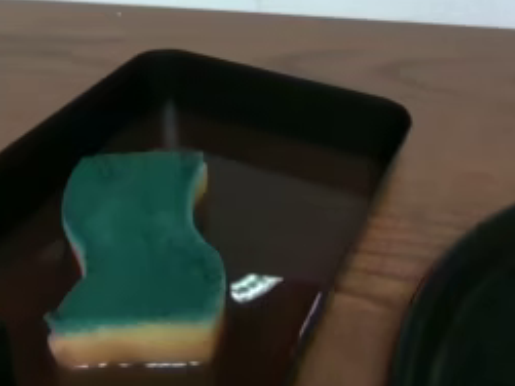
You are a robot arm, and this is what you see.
Operator: How much jaw opening does the sponge require? [cm]
Robot: ~6.3 centimeters
Operator: Where along the depth axis is the sponge, counting from the camera? [cm]
Robot: ~27.0 centimeters
